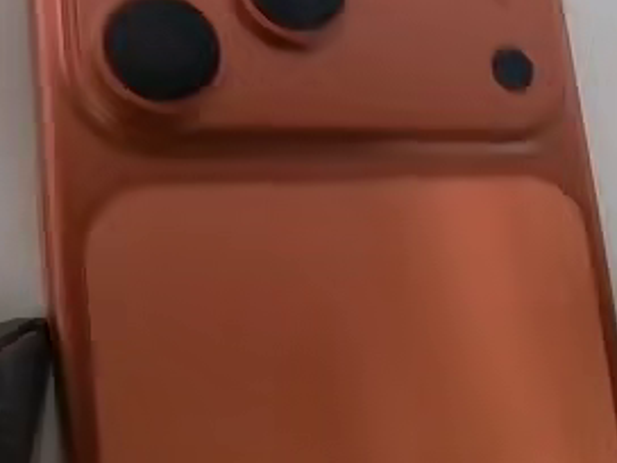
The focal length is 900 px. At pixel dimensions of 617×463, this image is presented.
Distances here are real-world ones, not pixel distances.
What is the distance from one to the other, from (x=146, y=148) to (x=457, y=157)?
0.04 metres

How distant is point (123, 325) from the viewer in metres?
0.09

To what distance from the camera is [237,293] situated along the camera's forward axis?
9.5 centimetres

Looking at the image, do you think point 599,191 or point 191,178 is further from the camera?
point 599,191

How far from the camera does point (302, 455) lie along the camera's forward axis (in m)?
0.09

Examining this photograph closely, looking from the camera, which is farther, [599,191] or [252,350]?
[599,191]

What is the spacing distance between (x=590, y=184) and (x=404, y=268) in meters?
0.04

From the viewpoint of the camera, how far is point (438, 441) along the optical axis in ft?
0.33

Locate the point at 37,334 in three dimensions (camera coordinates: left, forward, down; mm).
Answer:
(27, 88, 10)

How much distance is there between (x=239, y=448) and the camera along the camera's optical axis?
3.61 inches

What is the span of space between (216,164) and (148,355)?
2.1 centimetres

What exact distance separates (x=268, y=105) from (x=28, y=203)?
2.9 cm

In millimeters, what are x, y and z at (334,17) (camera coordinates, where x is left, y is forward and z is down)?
(-3, 106, -25)

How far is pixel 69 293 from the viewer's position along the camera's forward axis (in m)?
0.09

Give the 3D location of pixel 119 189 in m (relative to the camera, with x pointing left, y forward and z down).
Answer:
(0.019, 0.091, -0.004)

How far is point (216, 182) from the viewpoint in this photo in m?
0.10

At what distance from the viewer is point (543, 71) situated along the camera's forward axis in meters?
0.12

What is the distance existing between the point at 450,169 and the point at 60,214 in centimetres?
4.8

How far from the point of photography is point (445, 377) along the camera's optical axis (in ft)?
0.34

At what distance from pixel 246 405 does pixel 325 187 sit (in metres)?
0.03
